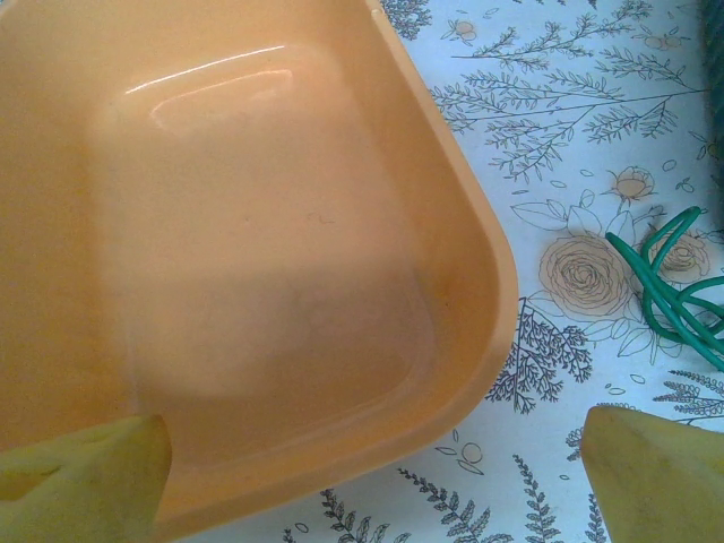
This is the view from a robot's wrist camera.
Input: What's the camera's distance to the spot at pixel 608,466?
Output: Close to 8.5 cm.
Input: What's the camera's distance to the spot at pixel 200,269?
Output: Close to 20.0 cm.
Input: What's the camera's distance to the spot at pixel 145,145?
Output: Close to 23.1 cm.
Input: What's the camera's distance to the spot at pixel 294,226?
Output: Close to 20.6 cm.
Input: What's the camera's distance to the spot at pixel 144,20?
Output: Close to 21.6 cm.
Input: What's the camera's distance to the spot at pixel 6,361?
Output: Close to 13.6 cm.
